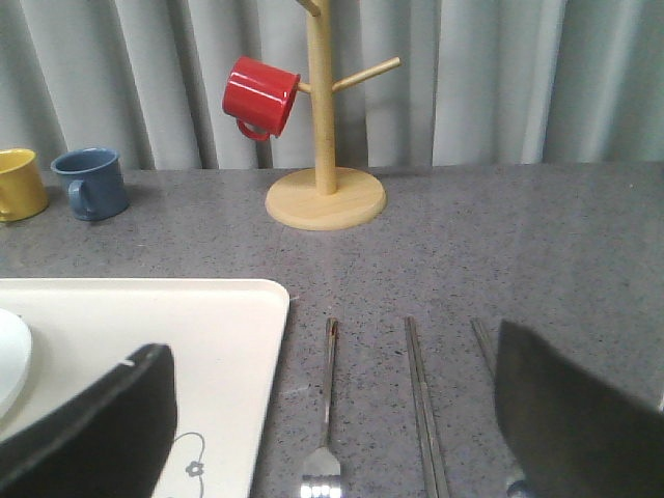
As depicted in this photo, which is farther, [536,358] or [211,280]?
[211,280]

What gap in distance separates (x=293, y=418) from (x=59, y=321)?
0.241 metres

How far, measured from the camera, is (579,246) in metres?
0.528

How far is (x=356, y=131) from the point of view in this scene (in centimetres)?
71.7

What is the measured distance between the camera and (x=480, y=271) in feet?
1.640

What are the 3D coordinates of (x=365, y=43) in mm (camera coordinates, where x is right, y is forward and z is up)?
(46, 636, 240)

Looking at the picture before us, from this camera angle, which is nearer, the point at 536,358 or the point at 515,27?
the point at 536,358

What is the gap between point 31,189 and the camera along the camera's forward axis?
0.633m

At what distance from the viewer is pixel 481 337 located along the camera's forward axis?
0.421 m

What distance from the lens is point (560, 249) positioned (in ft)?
1.720

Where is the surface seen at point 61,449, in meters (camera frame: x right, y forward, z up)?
(-0.038, 0.074, -0.030)

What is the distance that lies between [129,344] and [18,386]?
0.082m

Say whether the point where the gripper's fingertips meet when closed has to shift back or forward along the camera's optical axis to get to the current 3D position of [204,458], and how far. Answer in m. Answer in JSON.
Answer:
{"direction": "forward", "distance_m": 0.222}

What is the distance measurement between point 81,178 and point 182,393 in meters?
0.324

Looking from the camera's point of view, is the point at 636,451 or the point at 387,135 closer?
the point at 636,451

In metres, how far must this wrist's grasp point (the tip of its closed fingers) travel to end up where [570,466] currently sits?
0.049

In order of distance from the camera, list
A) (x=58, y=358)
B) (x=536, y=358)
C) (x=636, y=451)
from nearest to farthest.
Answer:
1. (x=636, y=451)
2. (x=536, y=358)
3. (x=58, y=358)

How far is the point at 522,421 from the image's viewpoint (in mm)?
104

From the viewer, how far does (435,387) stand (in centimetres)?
38.1

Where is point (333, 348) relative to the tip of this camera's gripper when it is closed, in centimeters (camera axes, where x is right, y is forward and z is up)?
(0.1, 30.3, -5.9)

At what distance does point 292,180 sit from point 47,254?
0.293 meters

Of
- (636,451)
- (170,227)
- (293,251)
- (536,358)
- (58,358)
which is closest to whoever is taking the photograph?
(636,451)

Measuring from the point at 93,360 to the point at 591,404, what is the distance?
0.413 metres

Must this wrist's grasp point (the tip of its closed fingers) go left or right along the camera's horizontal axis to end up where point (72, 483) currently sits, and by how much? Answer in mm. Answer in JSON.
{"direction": "left", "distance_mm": 39}

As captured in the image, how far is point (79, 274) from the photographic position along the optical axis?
52.2 cm

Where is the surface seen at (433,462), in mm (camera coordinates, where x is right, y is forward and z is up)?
(67, 330, -144)

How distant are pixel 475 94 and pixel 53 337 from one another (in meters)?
0.544
